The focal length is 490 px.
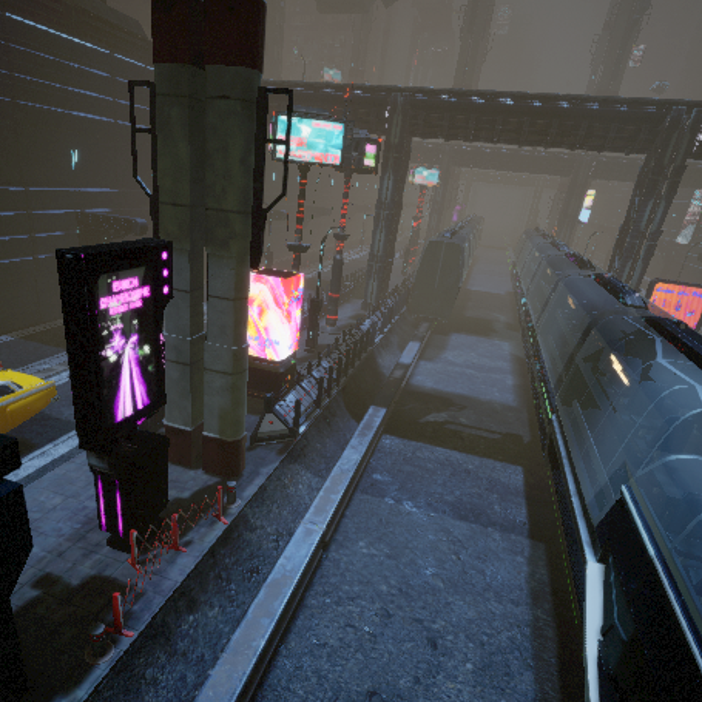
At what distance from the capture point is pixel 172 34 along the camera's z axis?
32.2 ft

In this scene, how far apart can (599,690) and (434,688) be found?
2.97 meters

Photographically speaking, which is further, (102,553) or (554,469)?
(554,469)

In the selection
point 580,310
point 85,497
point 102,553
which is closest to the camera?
point 102,553

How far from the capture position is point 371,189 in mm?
82138

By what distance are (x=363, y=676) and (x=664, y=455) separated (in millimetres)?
7176

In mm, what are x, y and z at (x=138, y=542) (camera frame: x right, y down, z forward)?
(-4417, 3967, 9497)

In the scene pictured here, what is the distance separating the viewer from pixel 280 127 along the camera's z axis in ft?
58.7

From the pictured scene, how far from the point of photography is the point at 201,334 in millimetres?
12041

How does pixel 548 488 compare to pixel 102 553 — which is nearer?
pixel 102 553

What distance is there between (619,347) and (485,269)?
5615 centimetres

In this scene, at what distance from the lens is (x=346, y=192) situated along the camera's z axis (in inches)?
987

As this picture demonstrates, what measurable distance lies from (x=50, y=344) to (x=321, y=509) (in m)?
14.8

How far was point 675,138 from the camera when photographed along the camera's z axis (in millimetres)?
26429

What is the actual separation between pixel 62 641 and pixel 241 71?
34.7ft

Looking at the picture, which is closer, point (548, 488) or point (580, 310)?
point (548, 488)

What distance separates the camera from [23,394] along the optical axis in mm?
12171

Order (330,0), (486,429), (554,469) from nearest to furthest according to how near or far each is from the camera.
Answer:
1. (554,469)
2. (486,429)
3. (330,0)

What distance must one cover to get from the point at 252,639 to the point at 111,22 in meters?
28.6

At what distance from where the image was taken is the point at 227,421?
11905 millimetres

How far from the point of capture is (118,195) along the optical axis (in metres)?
26.1

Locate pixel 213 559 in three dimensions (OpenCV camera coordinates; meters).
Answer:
(-2.97, 4.51, 10.00)

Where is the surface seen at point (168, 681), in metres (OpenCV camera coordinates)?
(-3.16, 5.74, 7.74)
